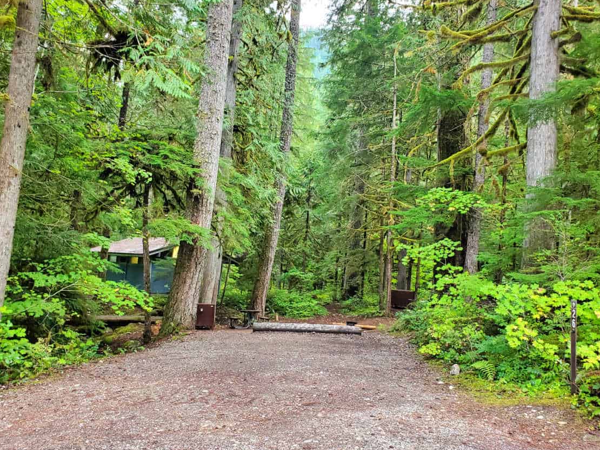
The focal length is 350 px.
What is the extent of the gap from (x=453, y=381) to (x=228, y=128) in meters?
8.74

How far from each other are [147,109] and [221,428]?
38.7 ft

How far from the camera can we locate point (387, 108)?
15440 millimetres

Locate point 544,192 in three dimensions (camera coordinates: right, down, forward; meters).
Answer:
(3.75, -0.51, 5.26)

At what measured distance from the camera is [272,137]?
44.6ft

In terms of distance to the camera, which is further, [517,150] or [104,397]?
[517,150]

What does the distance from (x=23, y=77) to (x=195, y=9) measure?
3180 millimetres

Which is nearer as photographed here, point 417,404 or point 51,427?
point 51,427

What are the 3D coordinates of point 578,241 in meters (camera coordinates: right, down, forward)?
(4.25, 0.24, 5.23)

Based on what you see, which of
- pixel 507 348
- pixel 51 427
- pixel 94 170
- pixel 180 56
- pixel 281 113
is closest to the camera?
pixel 51 427

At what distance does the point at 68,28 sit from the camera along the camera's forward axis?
772 cm

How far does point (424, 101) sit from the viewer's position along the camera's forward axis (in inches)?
343

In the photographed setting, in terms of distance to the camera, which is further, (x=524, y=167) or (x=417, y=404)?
(x=524, y=167)

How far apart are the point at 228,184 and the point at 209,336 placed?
4443 mm

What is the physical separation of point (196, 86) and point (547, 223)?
29.8 ft

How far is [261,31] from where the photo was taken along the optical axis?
427 inches

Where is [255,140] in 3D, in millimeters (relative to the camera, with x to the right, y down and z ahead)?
(-1371, -2603, 10753)

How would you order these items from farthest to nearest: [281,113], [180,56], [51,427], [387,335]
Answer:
[281,113]
[387,335]
[180,56]
[51,427]

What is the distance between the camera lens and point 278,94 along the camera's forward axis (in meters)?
12.7

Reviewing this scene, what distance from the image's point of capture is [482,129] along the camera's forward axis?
9.49 meters

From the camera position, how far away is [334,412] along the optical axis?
146 inches

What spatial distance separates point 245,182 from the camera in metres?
10.3

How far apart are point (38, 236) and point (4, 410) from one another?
3.70 metres
